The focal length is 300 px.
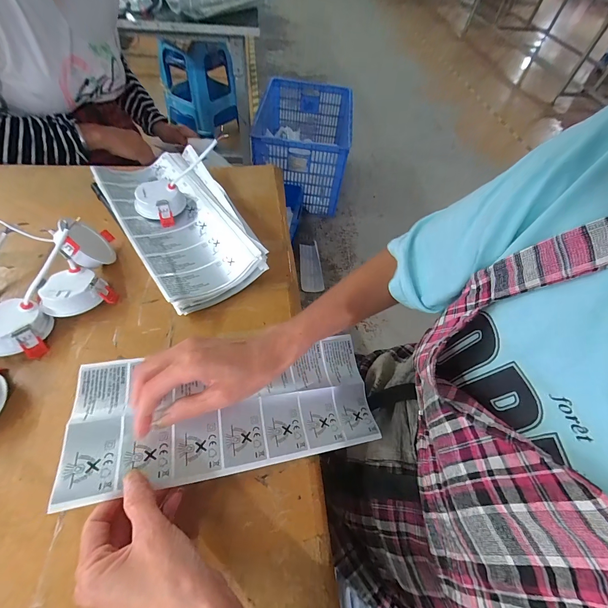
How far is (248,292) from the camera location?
40.6cm

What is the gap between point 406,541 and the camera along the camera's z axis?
297mm

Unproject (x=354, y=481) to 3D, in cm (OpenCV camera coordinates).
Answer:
(5.7, 20.3, 34.2)

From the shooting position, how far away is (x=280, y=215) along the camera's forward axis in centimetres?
50.2

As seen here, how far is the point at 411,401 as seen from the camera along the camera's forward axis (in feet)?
1.21

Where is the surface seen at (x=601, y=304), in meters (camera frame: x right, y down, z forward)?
(0.167, 0.000, 0.168)

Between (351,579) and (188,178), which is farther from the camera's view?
(188,178)

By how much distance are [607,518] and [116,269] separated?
0.52 m

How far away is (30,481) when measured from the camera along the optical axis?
0.27 metres

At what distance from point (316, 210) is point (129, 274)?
1459 mm

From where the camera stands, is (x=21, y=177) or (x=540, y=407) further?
(x=21, y=177)

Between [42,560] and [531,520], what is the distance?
1.197ft

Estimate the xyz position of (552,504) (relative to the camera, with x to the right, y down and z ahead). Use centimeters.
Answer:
(13.7, 11.0, 16.4)

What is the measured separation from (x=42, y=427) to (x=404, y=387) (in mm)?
400

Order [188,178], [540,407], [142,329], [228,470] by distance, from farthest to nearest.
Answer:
[188,178]
[142,329]
[228,470]
[540,407]

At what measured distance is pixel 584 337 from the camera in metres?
0.17

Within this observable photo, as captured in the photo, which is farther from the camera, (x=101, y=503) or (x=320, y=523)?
(x=320, y=523)

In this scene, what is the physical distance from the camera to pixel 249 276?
40.4 cm

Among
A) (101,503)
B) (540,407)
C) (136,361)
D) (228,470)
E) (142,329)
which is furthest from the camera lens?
(142,329)

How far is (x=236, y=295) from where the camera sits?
40.3cm

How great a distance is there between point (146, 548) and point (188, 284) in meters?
0.27

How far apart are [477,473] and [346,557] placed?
0.24 metres

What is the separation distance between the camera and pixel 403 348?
496mm
